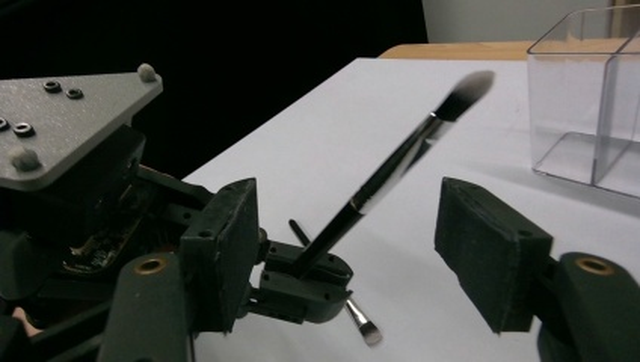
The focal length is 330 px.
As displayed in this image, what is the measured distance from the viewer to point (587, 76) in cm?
18.8

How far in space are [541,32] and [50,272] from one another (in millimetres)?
1674

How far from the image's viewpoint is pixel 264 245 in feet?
0.496

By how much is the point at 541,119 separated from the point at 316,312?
20.6cm

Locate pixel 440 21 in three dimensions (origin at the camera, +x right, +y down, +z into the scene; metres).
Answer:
(0.596, -0.784, 1.610)

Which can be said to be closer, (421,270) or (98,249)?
(98,249)

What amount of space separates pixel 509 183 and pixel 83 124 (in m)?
0.279

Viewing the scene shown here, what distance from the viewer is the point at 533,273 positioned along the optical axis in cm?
6.6

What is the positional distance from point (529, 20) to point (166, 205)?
1.623 m

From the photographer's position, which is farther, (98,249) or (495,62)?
(495,62)

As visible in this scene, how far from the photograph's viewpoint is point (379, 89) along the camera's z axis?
19.37 inches

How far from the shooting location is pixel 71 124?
94mm

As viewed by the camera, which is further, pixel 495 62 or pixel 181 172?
pixel 181 172

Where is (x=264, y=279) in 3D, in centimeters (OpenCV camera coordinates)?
(-2.2, 4.1, 13.6)

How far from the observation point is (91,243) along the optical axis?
0.124 metres

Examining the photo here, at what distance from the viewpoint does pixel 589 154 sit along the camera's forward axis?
0.218 m

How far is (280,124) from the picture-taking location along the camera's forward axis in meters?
0.536
